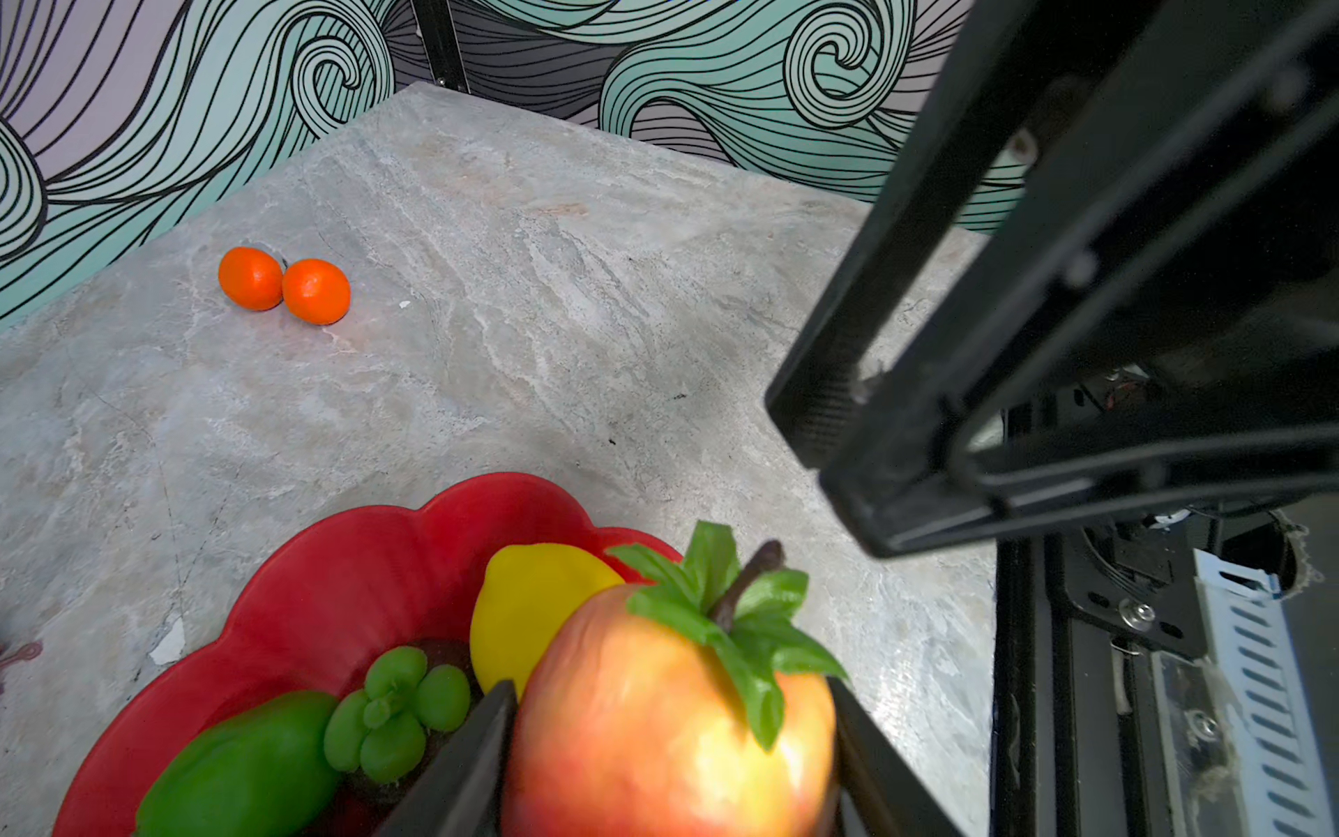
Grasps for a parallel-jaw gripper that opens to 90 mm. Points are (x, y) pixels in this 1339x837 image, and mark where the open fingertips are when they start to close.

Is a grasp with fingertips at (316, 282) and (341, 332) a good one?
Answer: Yes

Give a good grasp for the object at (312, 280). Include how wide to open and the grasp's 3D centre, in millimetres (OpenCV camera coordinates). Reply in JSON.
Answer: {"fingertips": [[309, 342], [349, 273]], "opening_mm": 71, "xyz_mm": [-253, -90, 361]}

